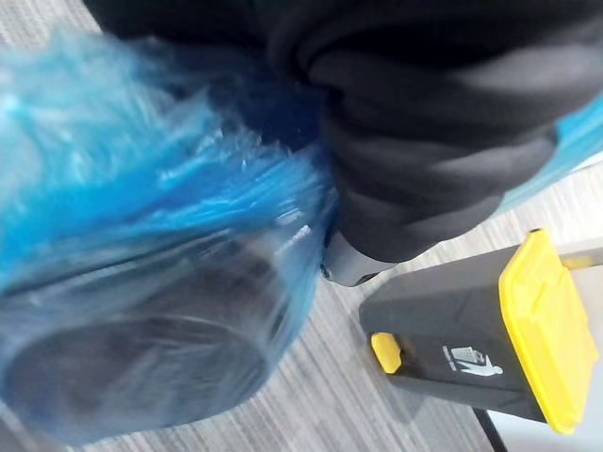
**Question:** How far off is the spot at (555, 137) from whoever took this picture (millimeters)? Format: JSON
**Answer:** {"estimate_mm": 71}

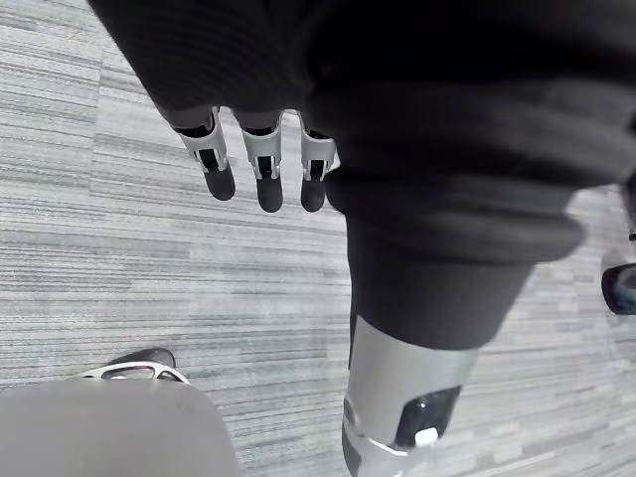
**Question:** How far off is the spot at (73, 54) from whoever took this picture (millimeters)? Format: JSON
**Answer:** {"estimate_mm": 514}

